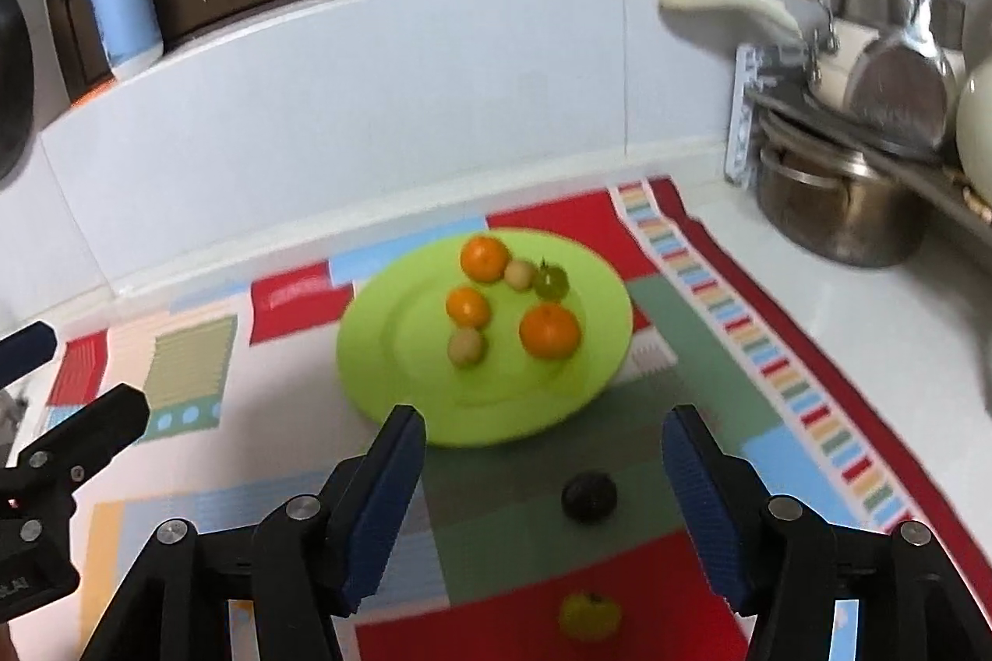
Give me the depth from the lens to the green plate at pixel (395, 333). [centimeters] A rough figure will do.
36 cm
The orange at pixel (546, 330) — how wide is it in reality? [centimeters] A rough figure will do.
4 cm
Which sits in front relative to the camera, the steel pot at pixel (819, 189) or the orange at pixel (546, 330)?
the orange
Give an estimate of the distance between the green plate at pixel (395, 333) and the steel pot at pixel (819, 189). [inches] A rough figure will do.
15 in
